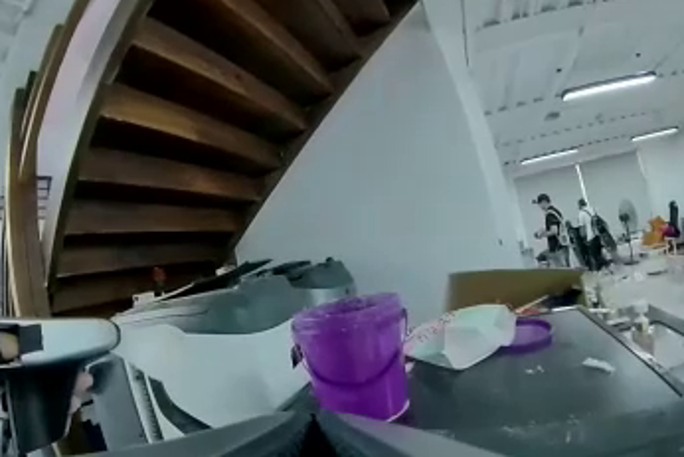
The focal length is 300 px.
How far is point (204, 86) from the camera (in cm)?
110.1
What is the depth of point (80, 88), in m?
0.803
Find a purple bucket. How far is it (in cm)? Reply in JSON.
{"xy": [348, 343], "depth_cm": 37.0}
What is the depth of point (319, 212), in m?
1.833
